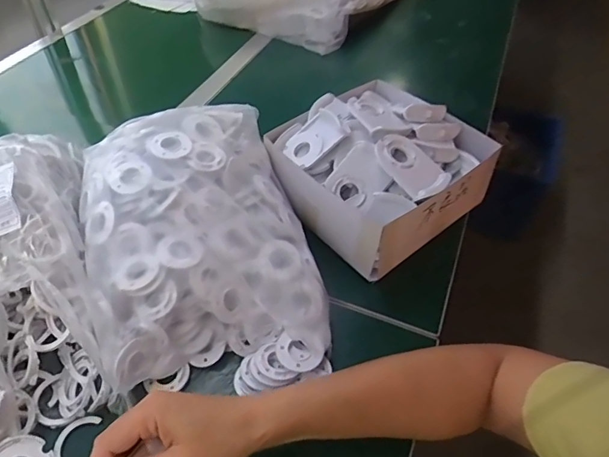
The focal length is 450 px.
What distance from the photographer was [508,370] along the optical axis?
0.369 metres

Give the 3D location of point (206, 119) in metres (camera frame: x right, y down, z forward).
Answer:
(-0.117, -0.130, 0.531)

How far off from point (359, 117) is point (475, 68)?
0.432 m

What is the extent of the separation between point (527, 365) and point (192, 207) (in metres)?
0.324

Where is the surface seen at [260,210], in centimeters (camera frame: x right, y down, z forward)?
(-4.7, -1.9, 47.7)

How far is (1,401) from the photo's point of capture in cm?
35.4

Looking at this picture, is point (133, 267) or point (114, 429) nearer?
point (114, 429)

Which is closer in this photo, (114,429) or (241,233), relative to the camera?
(114,429)

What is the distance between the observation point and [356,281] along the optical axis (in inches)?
20.22

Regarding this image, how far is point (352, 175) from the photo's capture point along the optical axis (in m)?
0.502

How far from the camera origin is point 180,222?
436 millimetres

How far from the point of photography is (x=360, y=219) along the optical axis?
1.572 feet

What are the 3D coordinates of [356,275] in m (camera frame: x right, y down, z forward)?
(0.058, 0.053, 0.516)

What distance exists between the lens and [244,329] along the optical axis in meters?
0.442

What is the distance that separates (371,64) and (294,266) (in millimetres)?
853

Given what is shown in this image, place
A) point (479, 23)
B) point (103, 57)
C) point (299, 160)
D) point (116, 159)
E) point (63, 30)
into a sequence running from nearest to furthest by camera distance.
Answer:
point (116, 159) < point (299, 160) < point (479, 23) < point (63, 30) < point (103, 57)

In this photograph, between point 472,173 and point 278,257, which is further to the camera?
point 472,173

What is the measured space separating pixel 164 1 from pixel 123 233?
2.710ft

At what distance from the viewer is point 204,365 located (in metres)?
0.437

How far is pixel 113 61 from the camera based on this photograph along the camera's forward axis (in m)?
2.373

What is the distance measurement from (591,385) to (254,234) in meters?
0.297

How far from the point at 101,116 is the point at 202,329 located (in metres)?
2.430

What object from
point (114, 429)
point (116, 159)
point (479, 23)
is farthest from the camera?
point (479, 23)
